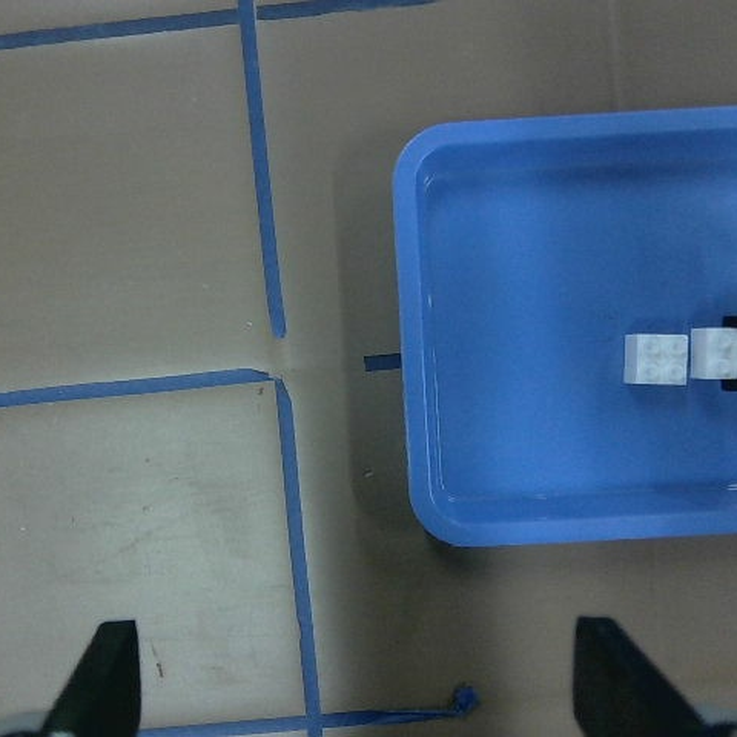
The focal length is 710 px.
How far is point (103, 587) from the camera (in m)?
0.488
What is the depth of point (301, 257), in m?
0.479
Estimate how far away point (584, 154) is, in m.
0.461
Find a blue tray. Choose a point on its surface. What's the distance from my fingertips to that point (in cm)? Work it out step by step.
Where the fingertips would meet: pixel (360, 626), depth ≈ 16.0 cm
Blue tray: pixel (555, 237), depth ≈ 47.2 cm
Ahead = object depth − fingertip depth = 47.2 − 16.0 = 31.2 cm
Right of the fingertips ≈ 15.3 cm
Down from the fingertips ≈ -14.7 cm
Straight-line distance = √(ahead² + right² + down²) = √(31.2² + 15.3² + (-14.7)²) = 37.7 cm
